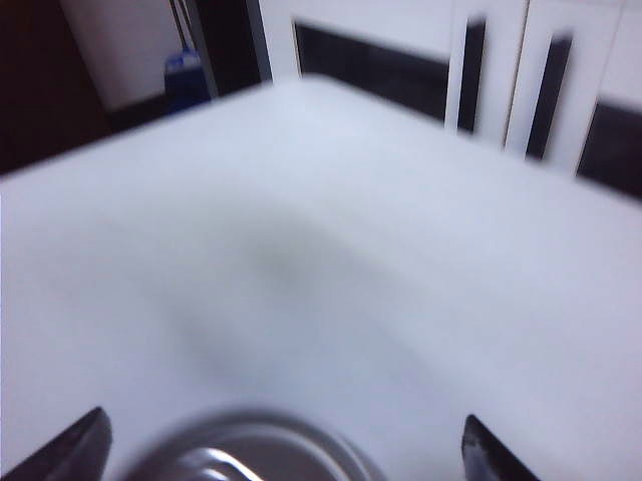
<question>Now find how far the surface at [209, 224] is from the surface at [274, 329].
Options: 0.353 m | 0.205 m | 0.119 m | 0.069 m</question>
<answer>0.119 m</answer>
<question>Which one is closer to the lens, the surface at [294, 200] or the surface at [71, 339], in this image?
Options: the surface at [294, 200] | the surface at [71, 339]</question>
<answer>the surface at [71, 339]</answer>
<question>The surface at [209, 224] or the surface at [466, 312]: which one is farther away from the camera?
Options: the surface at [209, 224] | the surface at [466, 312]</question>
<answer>the surface at [209, 224]</answer>
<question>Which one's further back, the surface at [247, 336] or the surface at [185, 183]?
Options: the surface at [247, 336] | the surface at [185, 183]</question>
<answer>the surface at [185, 183]</answer>
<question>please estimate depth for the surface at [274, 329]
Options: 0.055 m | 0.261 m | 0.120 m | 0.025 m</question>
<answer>0.261 m</answer>
